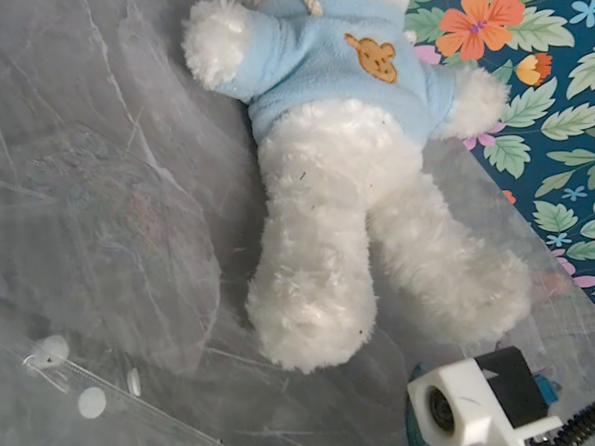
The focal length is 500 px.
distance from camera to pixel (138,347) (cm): 25
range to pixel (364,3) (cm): 31
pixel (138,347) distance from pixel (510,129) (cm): 53
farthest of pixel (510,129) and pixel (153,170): pixel (510,129)
